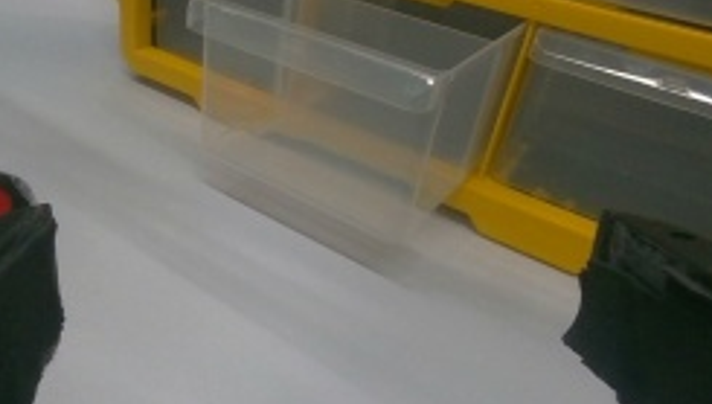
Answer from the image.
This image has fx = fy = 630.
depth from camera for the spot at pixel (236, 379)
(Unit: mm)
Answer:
Close to 228 mm.
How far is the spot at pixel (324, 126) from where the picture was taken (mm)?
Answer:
Close to 266 mm.
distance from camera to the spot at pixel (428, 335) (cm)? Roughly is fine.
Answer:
27 cm from the camera.
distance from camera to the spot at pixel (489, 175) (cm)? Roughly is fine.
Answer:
I'd say 34 cm.
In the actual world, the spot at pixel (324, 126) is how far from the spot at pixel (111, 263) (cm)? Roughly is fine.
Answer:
Roughly 11 cm.
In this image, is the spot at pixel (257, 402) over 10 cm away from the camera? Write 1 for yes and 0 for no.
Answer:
1
